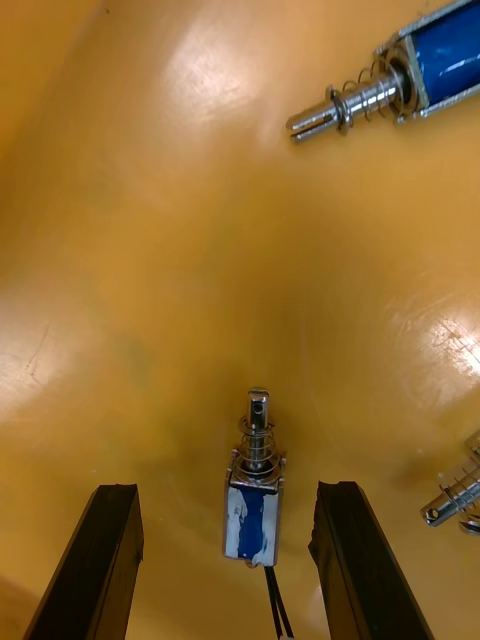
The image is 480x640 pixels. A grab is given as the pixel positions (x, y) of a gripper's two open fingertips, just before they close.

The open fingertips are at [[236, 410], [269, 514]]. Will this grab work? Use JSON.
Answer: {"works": false, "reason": "too_narrow"}

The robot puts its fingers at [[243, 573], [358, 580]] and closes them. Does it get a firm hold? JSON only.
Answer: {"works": false, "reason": "misses"}

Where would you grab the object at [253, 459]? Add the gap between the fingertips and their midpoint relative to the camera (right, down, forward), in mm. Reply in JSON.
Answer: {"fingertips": [[186, 463], [320, 468]], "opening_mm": 38, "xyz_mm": [7, 44, 111]}

